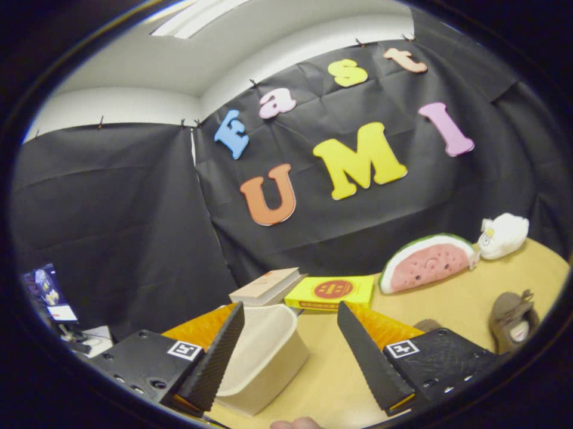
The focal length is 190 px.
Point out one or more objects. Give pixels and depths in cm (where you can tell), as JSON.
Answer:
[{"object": "cream storage box", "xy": [267, 351]}, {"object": "monitor", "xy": [49, 295]}, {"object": "wooden table", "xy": [464, 304]}, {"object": "watermelon plush", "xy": [428, 262], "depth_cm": 40.9}, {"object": "tan book", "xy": [267, 286], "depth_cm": 61.9}, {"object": "white plush", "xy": [503, 235]}]

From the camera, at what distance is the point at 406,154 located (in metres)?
0.674

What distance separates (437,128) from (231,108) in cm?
126.5

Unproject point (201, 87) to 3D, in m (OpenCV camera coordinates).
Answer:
(-0.875, -1.457, 1.342)

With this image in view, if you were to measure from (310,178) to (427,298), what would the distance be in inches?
29.94

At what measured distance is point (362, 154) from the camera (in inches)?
30.19

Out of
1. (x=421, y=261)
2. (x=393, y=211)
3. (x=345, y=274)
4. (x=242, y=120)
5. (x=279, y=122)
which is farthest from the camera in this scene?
(x=242, y=120)

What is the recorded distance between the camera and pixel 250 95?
103.2cm

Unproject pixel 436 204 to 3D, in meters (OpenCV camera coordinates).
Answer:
(0.624, -0.054, 0.625)

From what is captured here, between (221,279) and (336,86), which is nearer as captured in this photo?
(336,86)

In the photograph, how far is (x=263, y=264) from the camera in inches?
41.55

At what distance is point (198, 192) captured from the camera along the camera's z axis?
118.6 cm

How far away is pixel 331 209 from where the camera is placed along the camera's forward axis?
0.864 metres

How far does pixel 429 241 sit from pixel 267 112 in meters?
1.067

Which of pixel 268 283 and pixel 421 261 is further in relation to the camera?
pixel 268 283

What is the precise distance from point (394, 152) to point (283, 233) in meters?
0.706

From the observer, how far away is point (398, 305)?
15.33 inches

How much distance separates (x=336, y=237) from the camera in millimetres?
849
